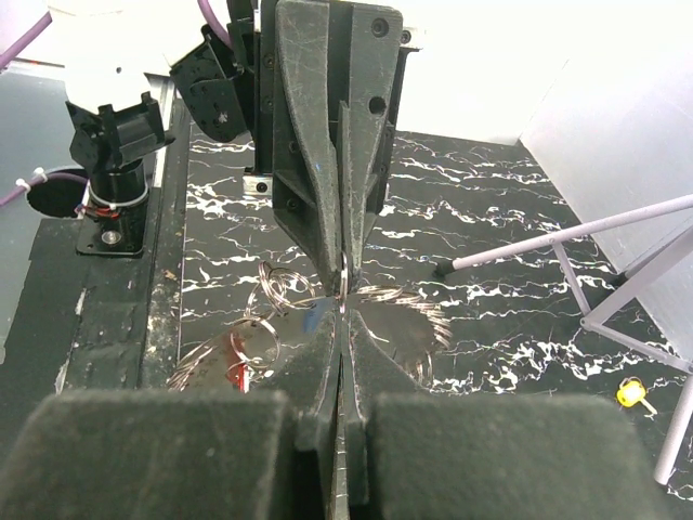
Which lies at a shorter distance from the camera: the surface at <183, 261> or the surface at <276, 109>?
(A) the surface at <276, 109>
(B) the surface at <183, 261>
A
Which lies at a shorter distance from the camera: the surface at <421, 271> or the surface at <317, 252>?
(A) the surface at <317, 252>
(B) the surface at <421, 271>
A
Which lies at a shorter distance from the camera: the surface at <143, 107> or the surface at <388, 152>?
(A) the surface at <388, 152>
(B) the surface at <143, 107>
A
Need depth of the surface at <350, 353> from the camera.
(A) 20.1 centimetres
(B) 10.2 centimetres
B
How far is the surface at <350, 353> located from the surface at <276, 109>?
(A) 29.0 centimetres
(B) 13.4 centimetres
B
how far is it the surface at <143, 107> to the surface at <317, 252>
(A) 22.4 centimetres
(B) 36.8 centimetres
B
